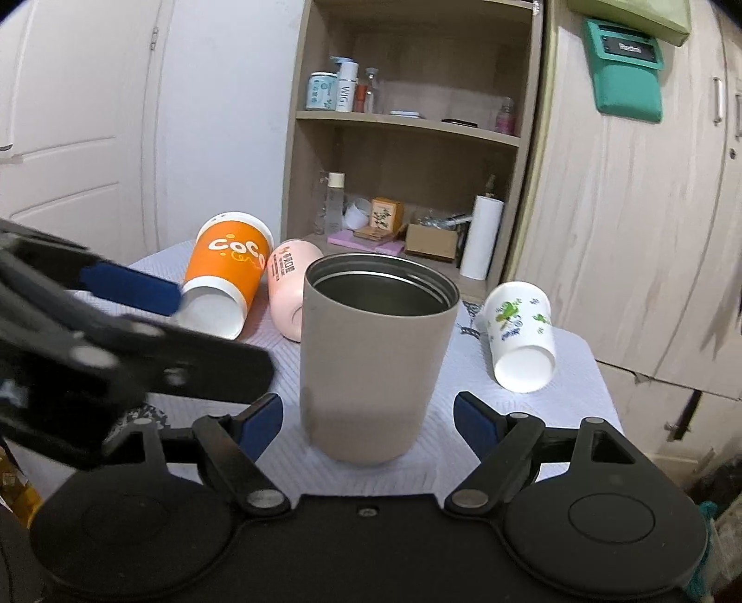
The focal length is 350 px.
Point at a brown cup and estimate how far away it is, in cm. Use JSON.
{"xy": [380, 317], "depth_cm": 13.2}
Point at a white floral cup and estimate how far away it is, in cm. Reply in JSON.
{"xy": [516, 311], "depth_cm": 26.5}
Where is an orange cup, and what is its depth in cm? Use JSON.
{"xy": [233, 247], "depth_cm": 28.1}
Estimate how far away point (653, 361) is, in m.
0.517
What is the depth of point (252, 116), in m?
0.992
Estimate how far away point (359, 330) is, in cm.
13.7
